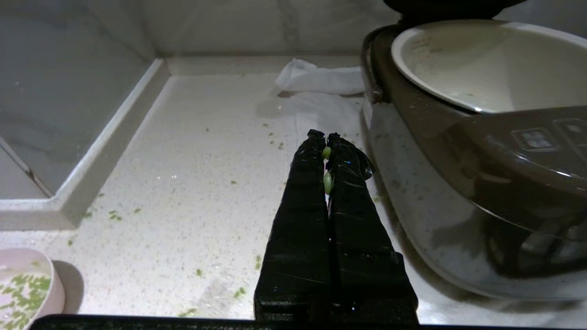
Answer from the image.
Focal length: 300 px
Question: At what distance from the camera does the surface at (85,185) appear?
1: 40.3 inches
2: 16.1 inches
3: 25.5 inches
Answer: 2

Question: I'm trying to figure out if the surface at (311,234) or the surface at (275,167) is closer to the camera. Which?
1: the surface at (275,167)
2: the surface at (311,234)
Answer: 2

Question: is the surface at (298,22) behind the surface at (144,239) depth-wise
1: No
2: Yes
Answer: 2

Question: What's the camera's distance to the surface at (539,133)?
1: 2.2 inches
2: 7.3 inches
3: 4.0 inches
4: 13.3 inches
Answer: 2

Question: distance the surface at (298,22) and the surface at (311,234)
1: 15.8 inches
2: 24.5 inches
3: 10.2 inches
4: 38.2 inches
Answer: 2

